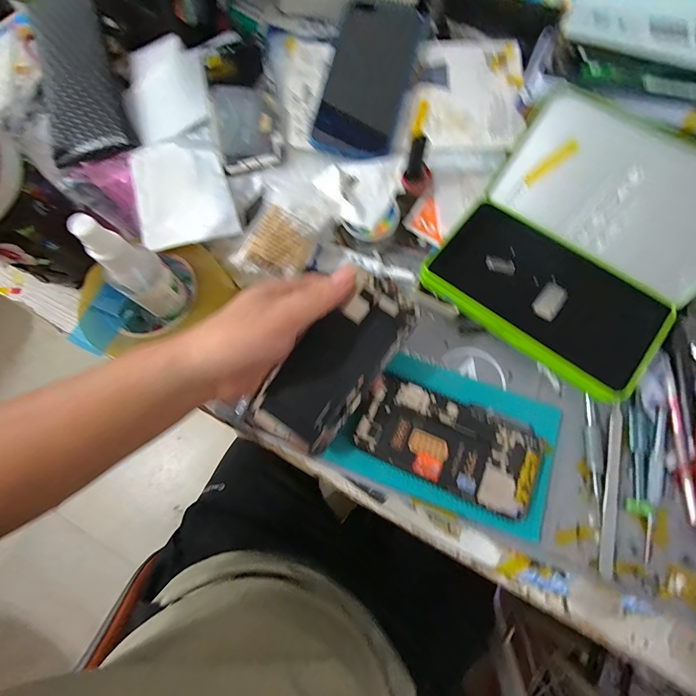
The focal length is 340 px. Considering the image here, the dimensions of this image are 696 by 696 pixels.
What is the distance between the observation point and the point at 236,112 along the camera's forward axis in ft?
1.057

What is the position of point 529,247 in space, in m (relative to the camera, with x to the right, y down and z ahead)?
(0.182, -0.101, 0.344)

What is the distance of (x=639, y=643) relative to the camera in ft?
0.829

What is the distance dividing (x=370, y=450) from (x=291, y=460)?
0.071 meters

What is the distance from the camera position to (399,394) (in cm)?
29.6

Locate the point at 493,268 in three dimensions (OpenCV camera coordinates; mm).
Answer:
(132, -72, 310)

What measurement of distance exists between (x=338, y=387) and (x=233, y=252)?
0.514 feet

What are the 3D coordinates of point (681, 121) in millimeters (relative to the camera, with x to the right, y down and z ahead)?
(269, -183, 276)

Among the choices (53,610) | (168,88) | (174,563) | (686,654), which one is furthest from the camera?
(53,610)

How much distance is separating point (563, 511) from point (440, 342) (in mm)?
168

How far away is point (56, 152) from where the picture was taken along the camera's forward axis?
354mm

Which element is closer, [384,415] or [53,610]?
[384,415]

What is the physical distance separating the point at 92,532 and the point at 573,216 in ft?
4.133

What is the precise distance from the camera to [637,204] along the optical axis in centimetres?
29.1

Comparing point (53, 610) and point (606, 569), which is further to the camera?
point (53, 610)

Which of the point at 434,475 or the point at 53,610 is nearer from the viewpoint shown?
the point at 434,475

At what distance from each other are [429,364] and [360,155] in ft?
0.691

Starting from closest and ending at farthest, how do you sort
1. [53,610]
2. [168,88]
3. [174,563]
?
1. [168,88]
2. [174,563]
3. [53,610]

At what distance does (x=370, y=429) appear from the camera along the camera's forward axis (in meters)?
0.289

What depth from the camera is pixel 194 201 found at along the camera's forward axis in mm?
312

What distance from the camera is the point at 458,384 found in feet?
1.007

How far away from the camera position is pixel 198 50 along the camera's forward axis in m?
0.358

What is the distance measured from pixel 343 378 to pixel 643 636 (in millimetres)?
293
